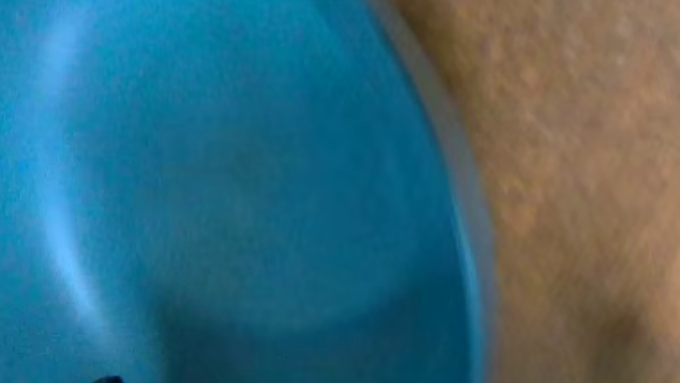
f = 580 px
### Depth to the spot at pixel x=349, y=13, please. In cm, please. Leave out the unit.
14.0

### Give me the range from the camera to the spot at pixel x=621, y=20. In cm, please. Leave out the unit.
11.5

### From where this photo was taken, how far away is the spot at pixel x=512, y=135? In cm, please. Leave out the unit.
13.5

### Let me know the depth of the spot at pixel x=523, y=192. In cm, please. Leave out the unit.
13.6

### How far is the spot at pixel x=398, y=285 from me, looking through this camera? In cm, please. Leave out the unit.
15.5

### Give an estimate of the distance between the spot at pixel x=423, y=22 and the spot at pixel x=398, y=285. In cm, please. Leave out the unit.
6.8

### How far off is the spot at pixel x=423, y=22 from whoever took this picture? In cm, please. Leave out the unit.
14.2

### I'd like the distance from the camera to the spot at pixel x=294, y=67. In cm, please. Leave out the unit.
15.7

